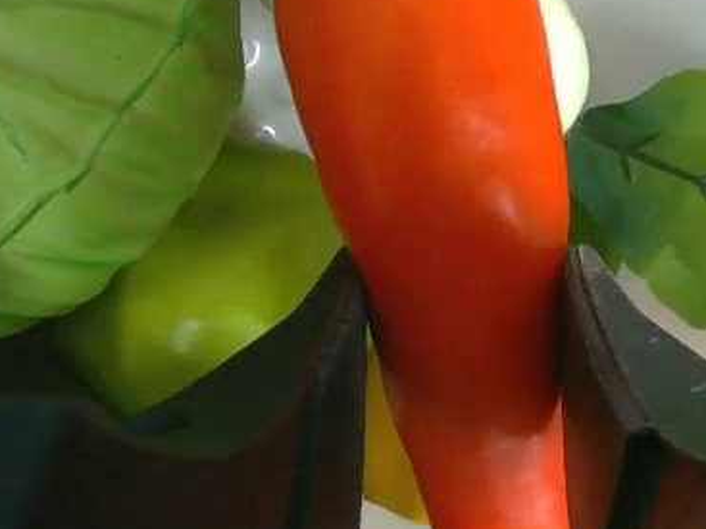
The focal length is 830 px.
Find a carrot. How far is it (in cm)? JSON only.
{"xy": [406, 6], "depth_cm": 10.9}
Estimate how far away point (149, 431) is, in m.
0.07
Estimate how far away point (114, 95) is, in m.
0.12
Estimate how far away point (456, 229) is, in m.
0.12
